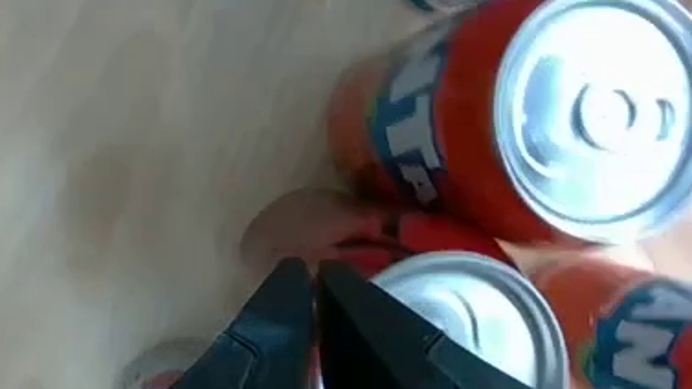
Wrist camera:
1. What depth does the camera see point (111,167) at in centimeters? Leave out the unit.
22.0
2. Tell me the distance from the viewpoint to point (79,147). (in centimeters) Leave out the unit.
21.6
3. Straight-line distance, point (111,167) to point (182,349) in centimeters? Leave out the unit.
7.6
